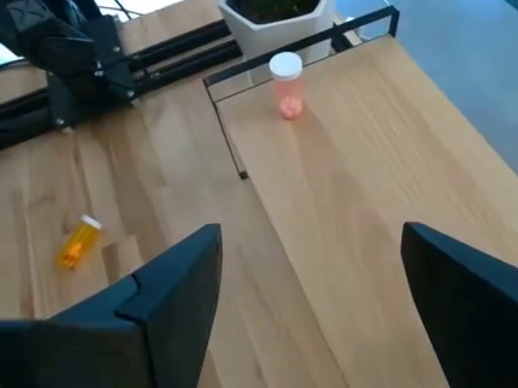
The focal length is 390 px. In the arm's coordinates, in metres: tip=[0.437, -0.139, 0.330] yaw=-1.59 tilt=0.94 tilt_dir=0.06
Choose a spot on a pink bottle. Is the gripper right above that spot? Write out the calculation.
Pink bottle: at (286, 84)
Going straight down, the gripper lands at: (326, 347)
Error right in the picture ≈ -0.021 m
Error up in the picture ≈ 0.193 m
Picture right, in the arm's axes = (cos(yaw), sin(yaw)) = (cos(-1.59), sin(-1.59)) = (-0.019, -1.000)
Picture up, in the arm's axes = (-sin(yaw), cos(yaw)) = (1.000, -0.019)
Move = error right × picture right + error up × picture up = -0.021 × (-0.019, -1.000) + 0.193 × (1.000, -0.019) = (0.193, 0.017) m
Goal = tip + move = (0.437, -0.139) + (0.193, 0.017) = (0.630, -0.122) m
Distance to move = √(0.193² + 0.017²) = 0.194 m
Lined up (within 0.02 m)? 0.194 ≥ 0.02, so no
